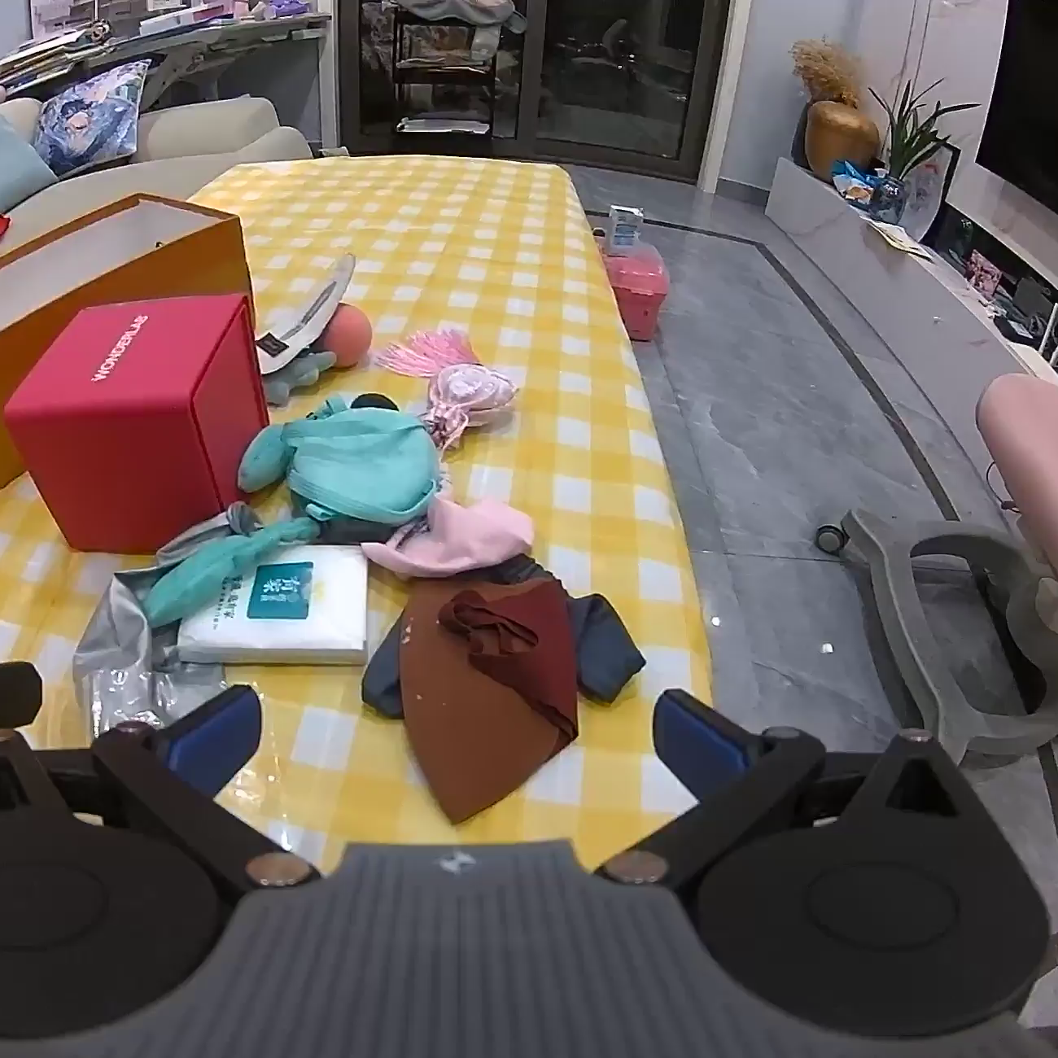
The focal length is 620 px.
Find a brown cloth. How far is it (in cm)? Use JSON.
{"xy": [479, 732], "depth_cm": 27.4}
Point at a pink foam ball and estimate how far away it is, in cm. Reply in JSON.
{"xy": [348, 336], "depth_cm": 45.0}
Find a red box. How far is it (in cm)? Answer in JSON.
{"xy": [132, 424], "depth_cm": 27.0}
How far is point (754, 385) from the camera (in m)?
1.220
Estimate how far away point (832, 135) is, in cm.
157.4
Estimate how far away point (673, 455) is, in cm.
104.9
